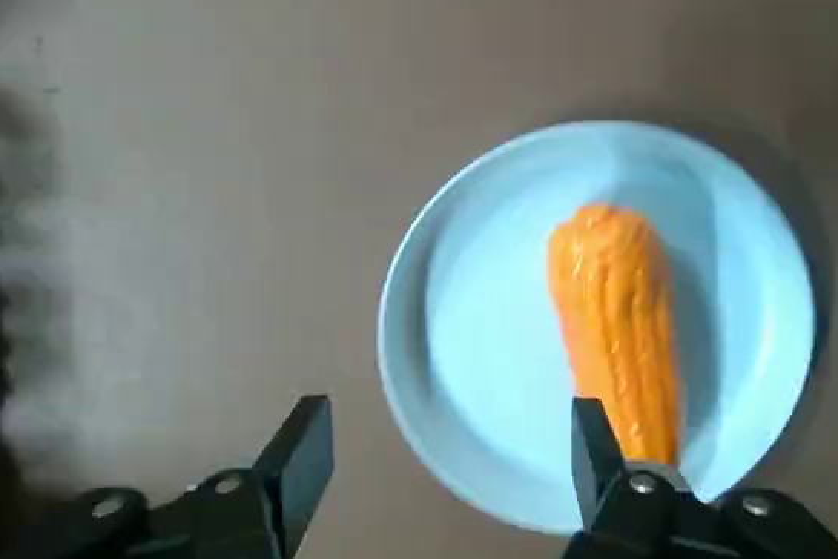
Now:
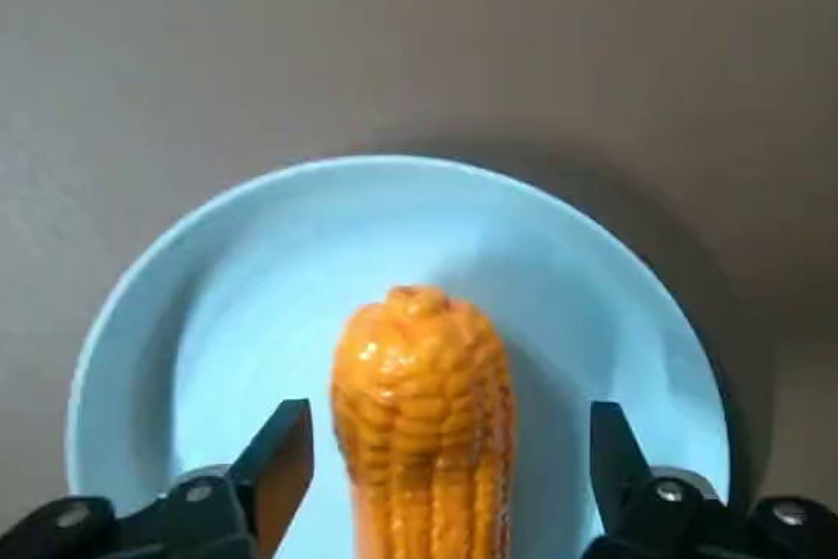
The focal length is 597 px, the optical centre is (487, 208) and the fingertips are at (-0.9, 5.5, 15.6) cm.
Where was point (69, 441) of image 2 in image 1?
[380, 335]
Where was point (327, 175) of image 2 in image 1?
[522, 147]
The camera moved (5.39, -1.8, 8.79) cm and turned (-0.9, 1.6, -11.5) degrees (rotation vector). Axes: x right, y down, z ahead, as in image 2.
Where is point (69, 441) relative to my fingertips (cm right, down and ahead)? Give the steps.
In image 1: (380, 335)
Lens distortion: small
Without the rotation = (380, 335) rotated by (0.9, -1.6, 11.5) degrees = (341, 300)
Shift in x = 341 - 69 = 272 px
Pixels from centre = 341 - 487 = -146 px
Depth = (focal length × move right - pixels from centre × move ahead) / shift = (597 × 5.39 - (-146) × 8.79) / 272 = (3217.83 - (-1283.34)) / 272 = 4501.17 / 272 = 16.5 cm
Right of the camera ≈ -11.7 cm
Down from the camera ≈ 6.5 cm
From the fingertips = (right, down, depth) - fingertips = (-11.7, 6.5, 16.5) - (-0.9, 5.5, 15.6) = (-10.8, 1.0, 0.9) cm
Between the fingers? no
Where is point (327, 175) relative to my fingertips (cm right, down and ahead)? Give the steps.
In image 1: (522, 147)
Lens distortion: small
Without the rotation = (522, 147) rotated by (0.9, -1.6, 11.5) degrees = (518, 144)
Shift in x = 518 - 327 = 191 px
Pixels from centre = 518 - 487 = 31 px
Depth = (focal length × move right - pixels from centre × move ahead) / shift = (597 × 5.39 - 31 × 8.79) / 191 = (3217.83 - 272.49) / 191 = 2945.34 / 191 = 15.4 cm
Right of the camera = (x - centre x) × depth / focal length = (327 - 487) × 15.4 / 597 = -4.1 cm
Down from the camera = (y - centre y) × depth / focal length = (175 - 208) × 15.4 / 597 = -0.9 cm
From the fingertips = (right, down, depth) - fingertips = (-4.1, -0.9, 15.4) - (-0.9, 5.5, 15.6) = (-3.2, -6.4, -0.2) cm
Between the fingers? no
